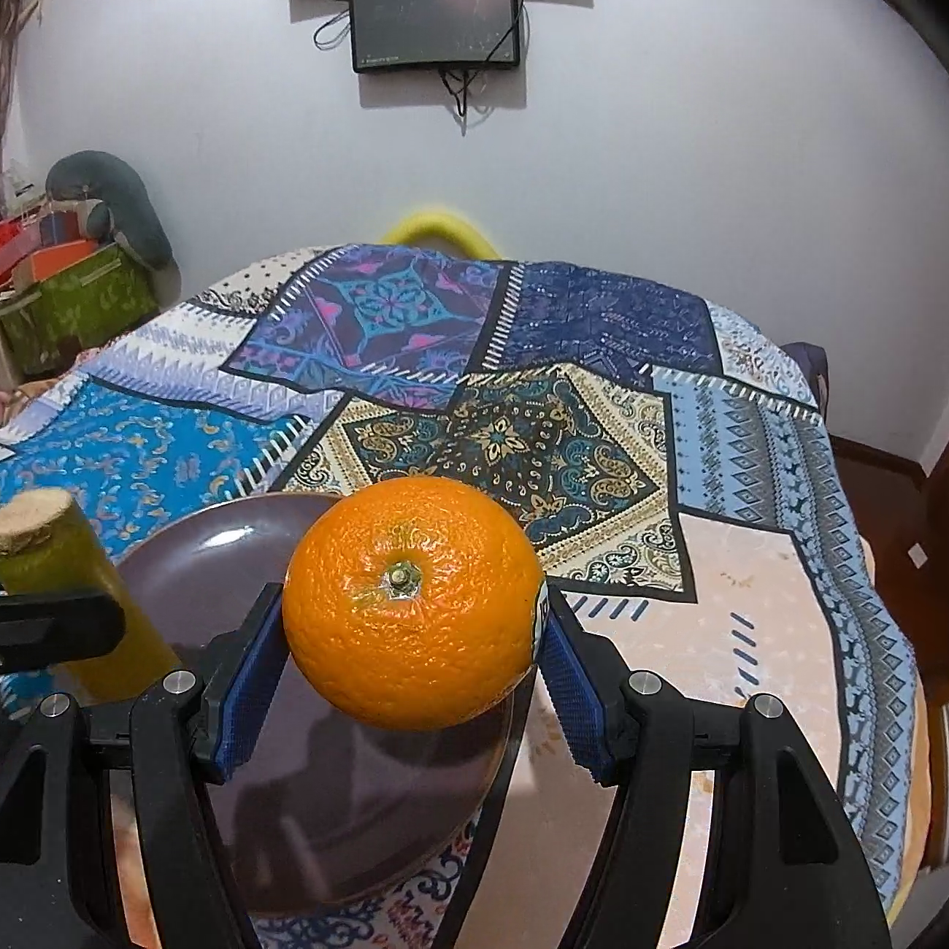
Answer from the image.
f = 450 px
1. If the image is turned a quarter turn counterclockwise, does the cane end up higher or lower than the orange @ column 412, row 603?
lower
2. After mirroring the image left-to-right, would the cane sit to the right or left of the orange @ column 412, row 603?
right
